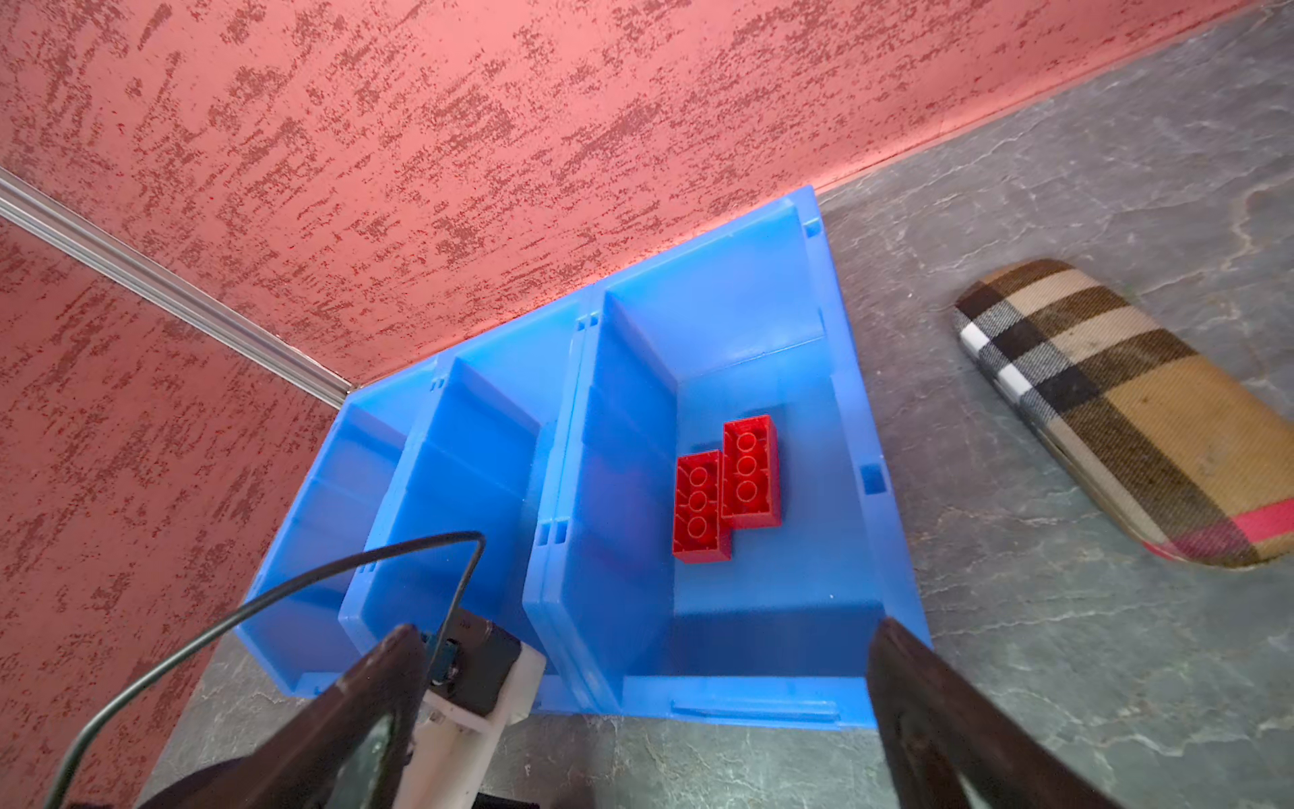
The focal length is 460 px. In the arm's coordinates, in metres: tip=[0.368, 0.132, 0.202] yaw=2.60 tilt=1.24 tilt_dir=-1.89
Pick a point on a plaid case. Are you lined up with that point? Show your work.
Plaid case: pixel (1156, 431)
Where the gripper would land if lowered vertically: (819, 729)
Error right in the picture: about 0.161 m
Error up in the picture: about 0.086 m
Picture right, in the arm's axes = (cos(yaw), sin(yaw)) = (cos(2.60), sin(2.60)) = (-0.857, 0.516)
Picture up, in the arm's axes = (-sin(yaw), cos(yaw)) = (-0.516, -0.857)
Move = error right * picture right + error up * picture up = 0.161 * (-0.857, 0.516) + 0.086 * (-0.516, -0.857) = (-0.182, 0.009) m
New position = tip + move = (0.368, 0.132) + (-0.182, 0.009) = (0.186, 0.141) m
Distance to move = sqrt((-0.182)^2 + 0.009^2) = 0.182 m
Lined up (within 0.02 m)? 0.182 >= 0.02, so no
